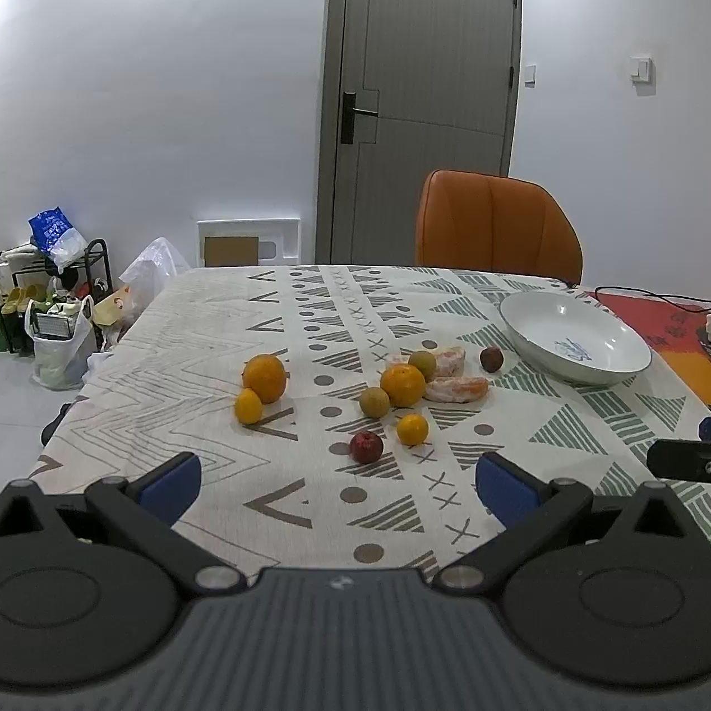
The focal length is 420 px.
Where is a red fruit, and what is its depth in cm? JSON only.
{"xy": [365, 446], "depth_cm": 29.9}
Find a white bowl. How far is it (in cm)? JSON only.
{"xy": [577, 369], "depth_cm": 38.2}
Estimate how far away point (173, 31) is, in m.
1.270
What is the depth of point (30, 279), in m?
1.648
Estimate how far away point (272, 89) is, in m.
1.479
